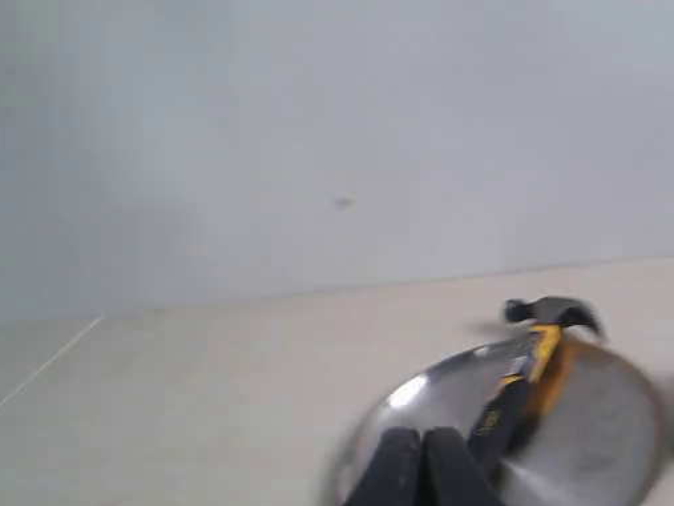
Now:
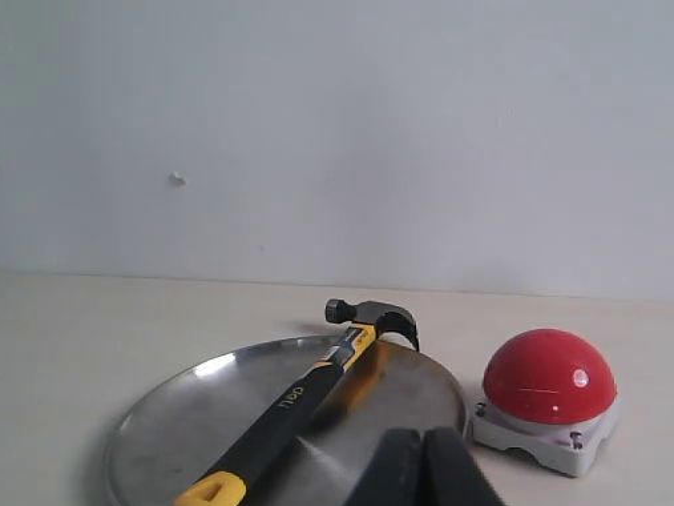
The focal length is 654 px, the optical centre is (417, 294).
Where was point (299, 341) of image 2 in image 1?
[482, 350]
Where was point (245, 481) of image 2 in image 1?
out of view
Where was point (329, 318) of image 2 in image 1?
[507, 319]
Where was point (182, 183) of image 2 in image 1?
[347, 203]
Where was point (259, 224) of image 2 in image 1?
[421, 231]
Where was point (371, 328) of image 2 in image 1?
[554, 329]
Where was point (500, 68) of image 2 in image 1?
[641, 28]
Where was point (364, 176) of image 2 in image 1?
[513, 167]
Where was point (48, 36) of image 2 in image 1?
[204, 104]
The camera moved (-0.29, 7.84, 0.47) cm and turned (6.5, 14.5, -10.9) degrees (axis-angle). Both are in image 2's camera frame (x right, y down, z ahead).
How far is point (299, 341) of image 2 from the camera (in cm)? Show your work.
In image 1: (482, 350)
Lens distortion: small
With the camera's turn undone = (482, 350) rotated by (-6.5, -14.5, 10.9) degrees = (297, 422)
Shift in y = 422 - 341 = 81 px
Pixels from centre = 422 - 294 = 128 px
Depth = (focal length * move down - pixels from centre * move ahead) / shift = (654 * 7.84 - 128 * 0.47) / 81 = (5127.36 - 60.16) / 81 = 5067.2 / 81 = 62.6 cm
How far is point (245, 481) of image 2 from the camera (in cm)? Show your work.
In image 1: out of view, so can't triangulate
Depth ~ 42.2 cm
